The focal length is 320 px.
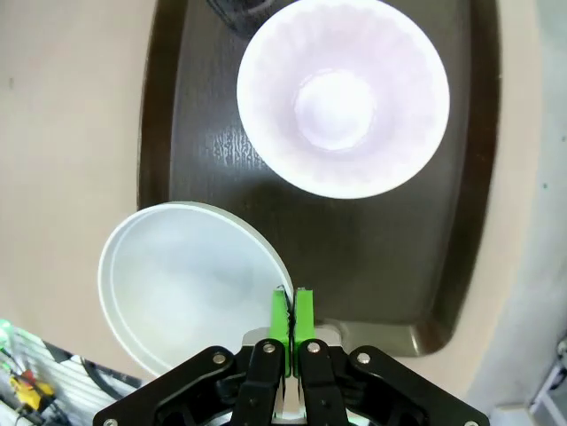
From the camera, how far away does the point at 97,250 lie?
0.967 feet

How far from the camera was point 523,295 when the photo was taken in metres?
1.153

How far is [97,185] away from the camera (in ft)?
0.907

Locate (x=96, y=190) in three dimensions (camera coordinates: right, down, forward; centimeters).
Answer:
(-18.9, -2.9, 27.8)

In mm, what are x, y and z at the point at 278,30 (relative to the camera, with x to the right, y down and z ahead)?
(-4, -88, 132)

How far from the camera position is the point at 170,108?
25.0cm

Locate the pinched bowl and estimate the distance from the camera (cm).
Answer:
(190, 284), 18.3 cm

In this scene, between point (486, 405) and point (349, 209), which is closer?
point (349, 209)

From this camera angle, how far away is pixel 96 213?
28.4 cm

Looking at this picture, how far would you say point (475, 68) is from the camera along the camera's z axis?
0.217 m

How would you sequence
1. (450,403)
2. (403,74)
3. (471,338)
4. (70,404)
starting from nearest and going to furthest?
(450,403)
(403,74)
(471,338)
(70,404)

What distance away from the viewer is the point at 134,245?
0.168m

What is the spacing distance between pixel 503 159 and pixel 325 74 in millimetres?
170

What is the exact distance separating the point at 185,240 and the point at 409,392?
0.135 metres

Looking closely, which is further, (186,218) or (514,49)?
(514,49)

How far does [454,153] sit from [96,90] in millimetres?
330

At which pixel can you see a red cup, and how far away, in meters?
(345, 97), 0.231 meters

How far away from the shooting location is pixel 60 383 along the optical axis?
57.1 centimetres

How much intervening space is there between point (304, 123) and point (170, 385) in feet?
0.670
